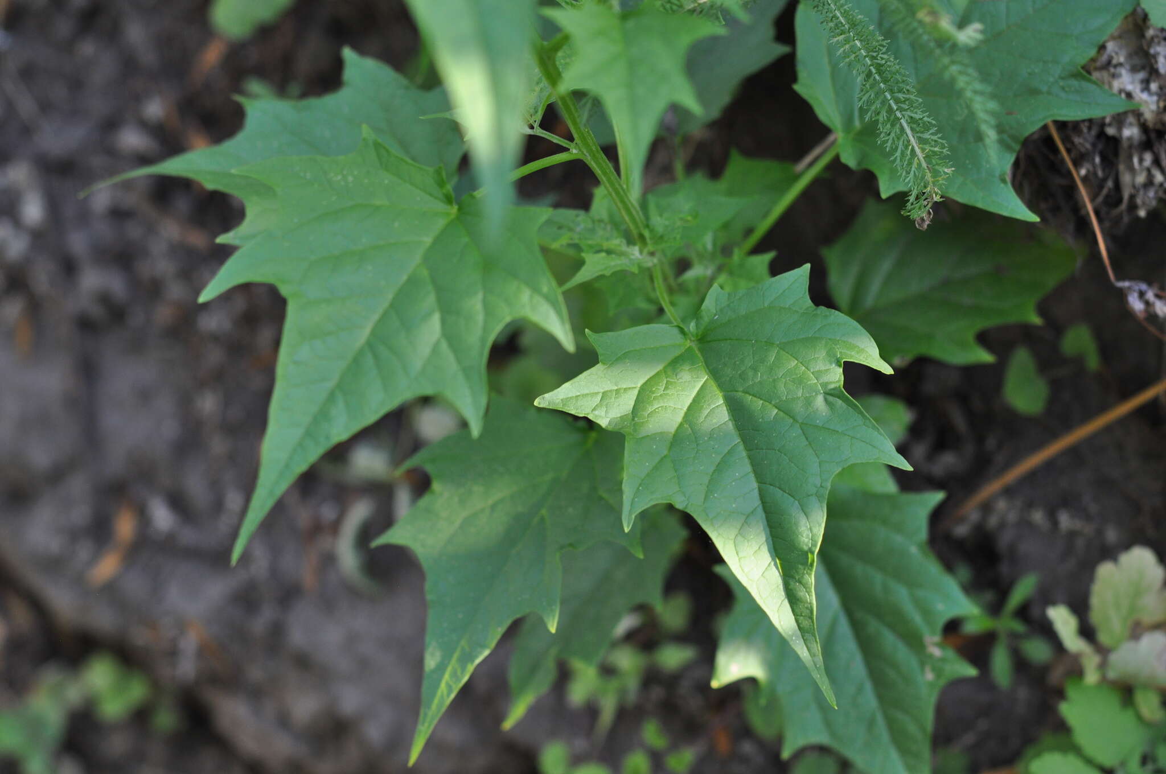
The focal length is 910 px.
How wide does the hairy stem seen at <592, 147> measure, in cm?
Approx. 0.4 centimetres
Estimate the distance between the camera and the tiny green sprout seen at <1011, 633>. Give it in cm.
Approx. 29.4 centimetres
Does a 4.7 centimetres opening suffice to grasp the green leaf seen at <739, 431> across its width?
Nope
